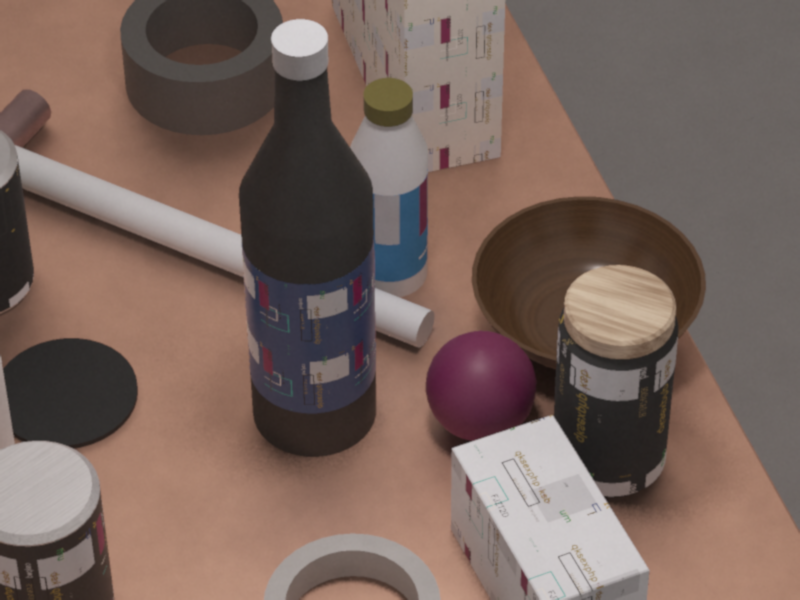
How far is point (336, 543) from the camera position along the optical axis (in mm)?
1600

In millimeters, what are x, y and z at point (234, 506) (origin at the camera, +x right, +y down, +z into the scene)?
(-98, 123, 1651)

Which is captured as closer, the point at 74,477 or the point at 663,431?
the point at 74,477

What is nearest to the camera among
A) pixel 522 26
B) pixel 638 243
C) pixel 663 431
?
pixel 663 431

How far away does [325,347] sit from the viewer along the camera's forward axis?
160.8cm

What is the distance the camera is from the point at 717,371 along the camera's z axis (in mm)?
2702

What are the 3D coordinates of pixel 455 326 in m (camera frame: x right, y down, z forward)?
(0.035, 0.017, 1.750)

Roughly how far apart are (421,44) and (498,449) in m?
0.31

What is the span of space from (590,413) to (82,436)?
314 mm

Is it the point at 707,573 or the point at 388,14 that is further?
the point at 388,14

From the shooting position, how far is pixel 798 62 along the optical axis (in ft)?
9.88

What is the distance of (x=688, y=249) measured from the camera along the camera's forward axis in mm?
1739

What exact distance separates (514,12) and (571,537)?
1.60 metres

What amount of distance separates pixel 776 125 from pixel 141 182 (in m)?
1.25

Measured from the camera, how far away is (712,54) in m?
3.02

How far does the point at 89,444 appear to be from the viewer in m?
1.68

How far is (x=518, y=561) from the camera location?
1527 mm
